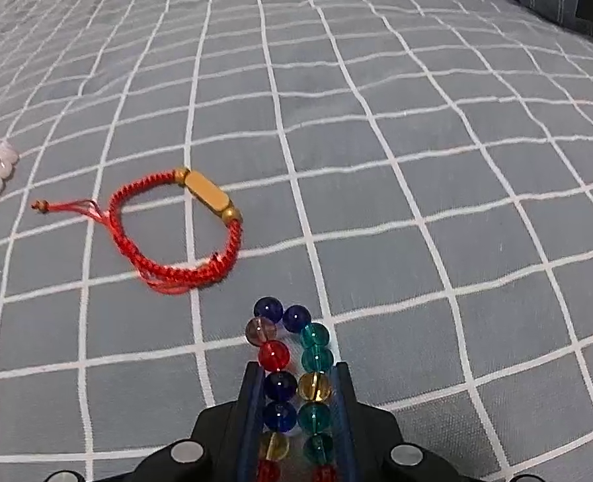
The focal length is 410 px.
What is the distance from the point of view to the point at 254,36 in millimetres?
294

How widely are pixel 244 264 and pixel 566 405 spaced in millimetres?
141

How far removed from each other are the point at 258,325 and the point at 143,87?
205 millimetres

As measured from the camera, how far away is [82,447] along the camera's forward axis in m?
0.121

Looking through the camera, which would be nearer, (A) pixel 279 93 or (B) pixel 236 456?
(B) pixel 236 456

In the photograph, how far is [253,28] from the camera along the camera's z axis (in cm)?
30.6

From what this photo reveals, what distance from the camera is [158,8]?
381 millimetres

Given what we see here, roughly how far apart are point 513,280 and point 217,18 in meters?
0.330

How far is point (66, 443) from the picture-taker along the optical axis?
121 mm

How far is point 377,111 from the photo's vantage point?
0.719ft

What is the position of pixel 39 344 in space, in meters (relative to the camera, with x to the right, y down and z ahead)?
(-0.110, 0.041, 0.145)

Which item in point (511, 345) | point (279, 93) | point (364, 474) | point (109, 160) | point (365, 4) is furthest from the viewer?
point (365, 4)

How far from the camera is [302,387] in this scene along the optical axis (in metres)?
0.110

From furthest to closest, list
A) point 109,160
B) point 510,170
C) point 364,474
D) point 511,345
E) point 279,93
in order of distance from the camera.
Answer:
point 279,93, point 109,160, point 510,170, point 511,345, point 364,474

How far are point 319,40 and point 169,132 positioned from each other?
0.142 m

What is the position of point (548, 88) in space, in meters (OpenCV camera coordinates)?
(0.172, -0.110, 0.229)

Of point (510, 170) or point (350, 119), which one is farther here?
point (350, 119)

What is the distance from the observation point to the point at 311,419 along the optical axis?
104mm

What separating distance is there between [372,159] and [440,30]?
0.582 ft

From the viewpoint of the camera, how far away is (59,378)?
0.136m

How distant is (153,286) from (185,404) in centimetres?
5.1

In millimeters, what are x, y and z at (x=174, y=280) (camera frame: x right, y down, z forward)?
(-48, 15, 156)

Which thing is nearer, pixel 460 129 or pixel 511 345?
pixel 511 345
